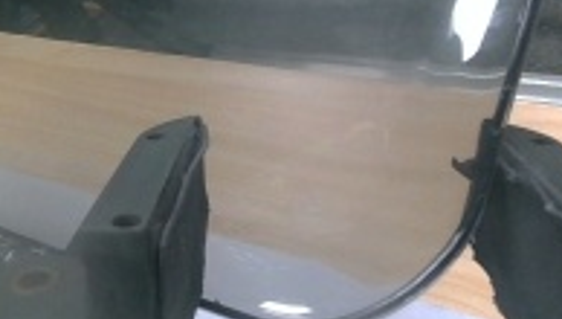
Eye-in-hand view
far object the spot at (531,195) vs the spot at (441,311) = spot at (441,311)
range to the spot at (519,288) (centimeters) = 8
the spot at (551,4) to the spot at (519,288) dist (centimeters) = 129
distance the spot at (531,195) to the spot at (441,311) (centimeters) = 12
